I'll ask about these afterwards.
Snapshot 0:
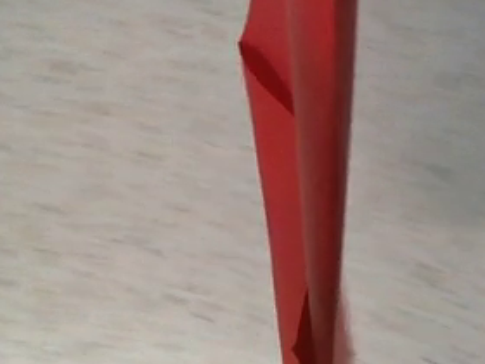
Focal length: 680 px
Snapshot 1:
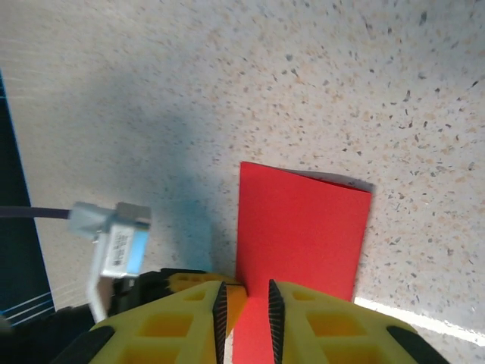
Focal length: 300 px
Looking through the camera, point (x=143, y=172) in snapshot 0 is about 263 millimetres away.
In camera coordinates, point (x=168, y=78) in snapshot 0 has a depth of 258 millimetres.
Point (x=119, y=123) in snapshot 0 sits 264 millimetres from the camera.
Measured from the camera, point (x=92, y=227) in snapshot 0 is 269 millimetres away.
